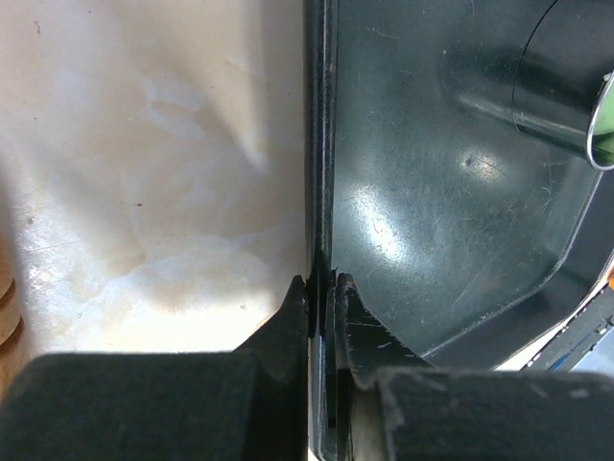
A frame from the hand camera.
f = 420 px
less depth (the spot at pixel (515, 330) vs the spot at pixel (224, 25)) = the spot at pixel (224, 25)
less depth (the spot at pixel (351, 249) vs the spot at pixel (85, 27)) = the spot at pixel (85, 27)
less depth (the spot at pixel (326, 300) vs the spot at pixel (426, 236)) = the spot at pixel (326, 300)
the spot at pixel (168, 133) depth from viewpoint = 107 mm
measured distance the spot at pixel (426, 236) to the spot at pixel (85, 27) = 149 mm
